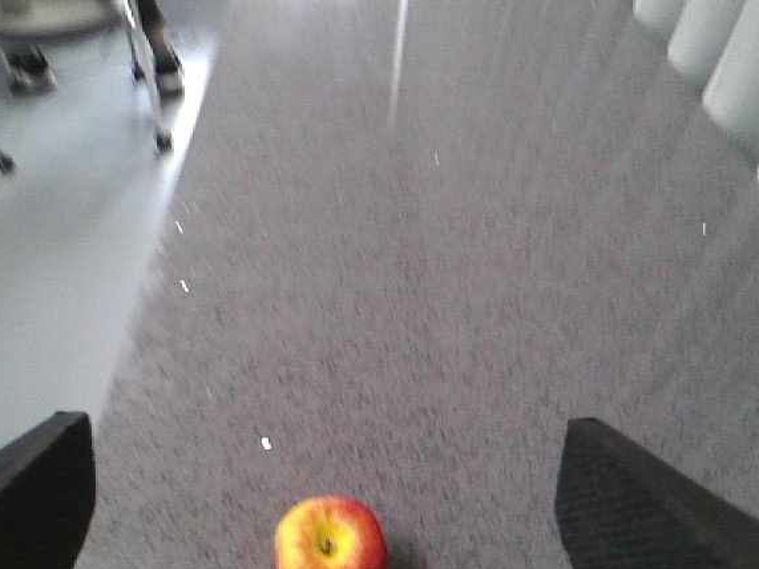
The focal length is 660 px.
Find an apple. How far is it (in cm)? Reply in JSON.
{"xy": [328, 539], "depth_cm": 38.3}
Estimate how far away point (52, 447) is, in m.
0.104
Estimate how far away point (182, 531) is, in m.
0.451
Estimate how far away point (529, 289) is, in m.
0.617
